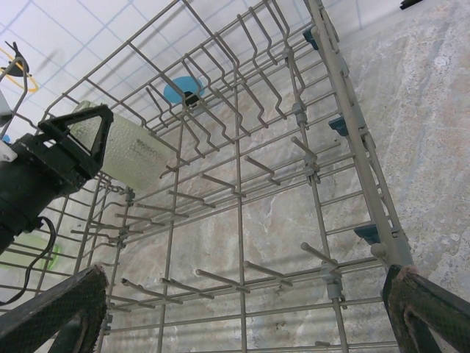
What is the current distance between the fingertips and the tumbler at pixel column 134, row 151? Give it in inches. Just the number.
11.4
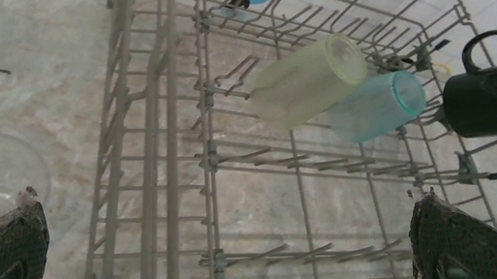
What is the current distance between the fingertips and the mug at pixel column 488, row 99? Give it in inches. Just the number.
16.4
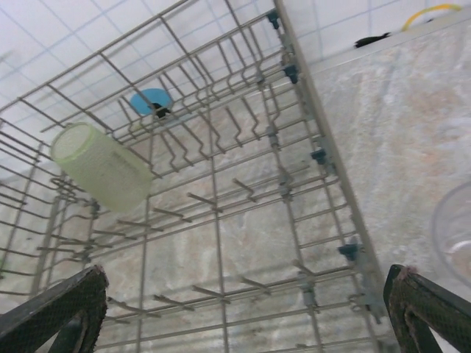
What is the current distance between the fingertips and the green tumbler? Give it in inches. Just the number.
11.4
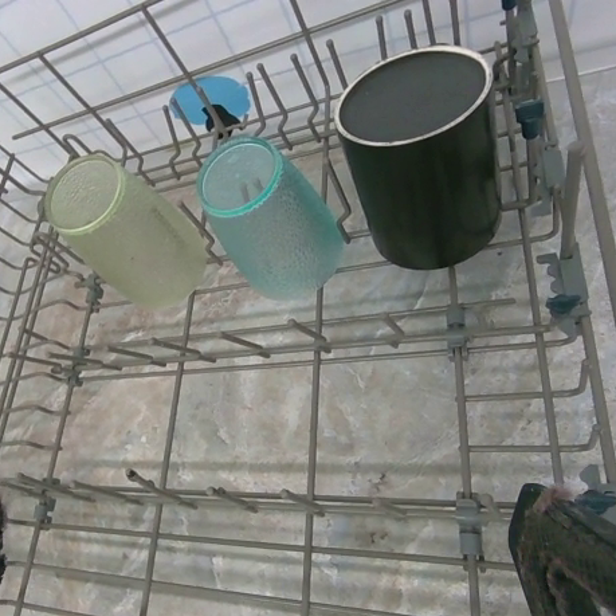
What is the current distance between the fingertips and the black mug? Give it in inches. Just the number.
8.7
